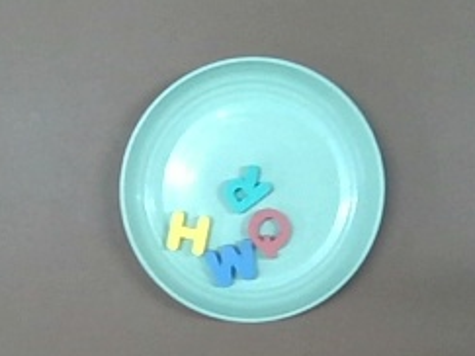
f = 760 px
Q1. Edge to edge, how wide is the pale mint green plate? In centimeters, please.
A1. 19.9 centimetres

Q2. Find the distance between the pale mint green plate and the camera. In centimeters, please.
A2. 58.5 centimetres

